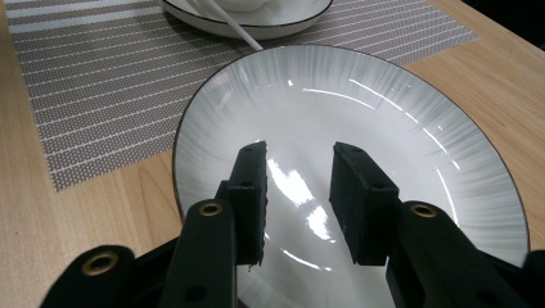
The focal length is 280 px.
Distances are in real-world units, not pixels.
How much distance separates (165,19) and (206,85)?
0.144 metres

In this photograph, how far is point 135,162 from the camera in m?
0.166

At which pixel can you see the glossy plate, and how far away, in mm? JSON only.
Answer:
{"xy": [384, 116], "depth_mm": 198}

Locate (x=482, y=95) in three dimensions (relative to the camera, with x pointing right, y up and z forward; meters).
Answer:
(0.204, 0.056, 0.268)

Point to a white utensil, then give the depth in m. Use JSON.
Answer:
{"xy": [241, 31], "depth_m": 0.199}

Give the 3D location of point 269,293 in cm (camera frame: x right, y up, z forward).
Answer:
(-0.1, -5.8, 11.5)

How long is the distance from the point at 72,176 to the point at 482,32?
45.6 cm

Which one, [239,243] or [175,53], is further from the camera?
[175,53]

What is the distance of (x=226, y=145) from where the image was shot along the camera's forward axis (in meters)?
0.161

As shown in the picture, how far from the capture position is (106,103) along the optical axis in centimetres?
18.8

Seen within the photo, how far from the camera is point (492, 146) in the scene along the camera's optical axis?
0.162 m

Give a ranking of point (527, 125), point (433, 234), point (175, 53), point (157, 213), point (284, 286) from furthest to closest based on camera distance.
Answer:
point (527, 125) > point (175, 53) > point (157, 213) > point (284, 286) > point (433, 234)

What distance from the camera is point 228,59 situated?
235 mm

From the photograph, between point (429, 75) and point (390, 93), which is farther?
point (429, 75)

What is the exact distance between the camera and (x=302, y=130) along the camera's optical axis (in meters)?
0.185

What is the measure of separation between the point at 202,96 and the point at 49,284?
113mm

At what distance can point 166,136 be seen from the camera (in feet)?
0.592

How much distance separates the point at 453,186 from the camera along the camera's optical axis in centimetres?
16.7
